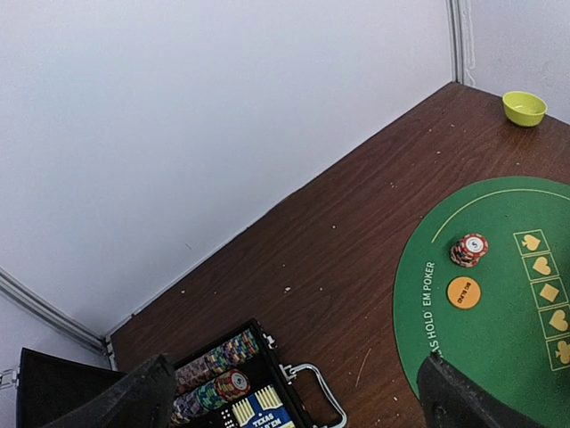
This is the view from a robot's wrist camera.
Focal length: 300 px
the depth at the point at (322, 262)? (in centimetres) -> 48.5 cm
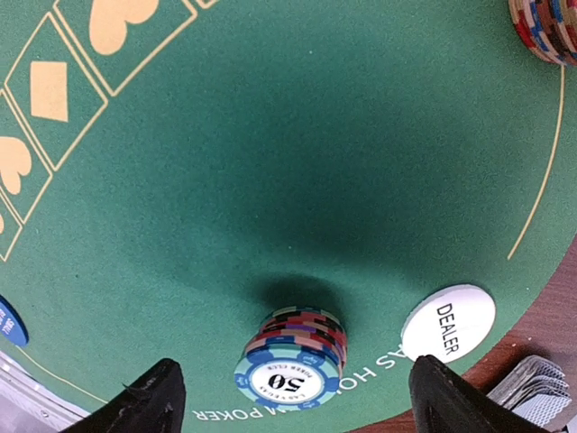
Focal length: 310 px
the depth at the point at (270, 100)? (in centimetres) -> 9.2 cm
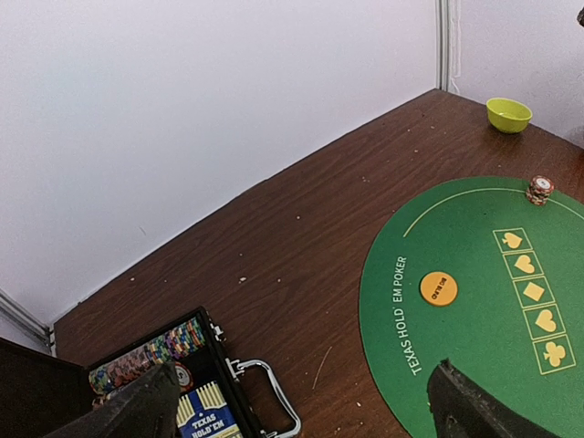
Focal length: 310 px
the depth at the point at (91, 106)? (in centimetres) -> 35.2 cm
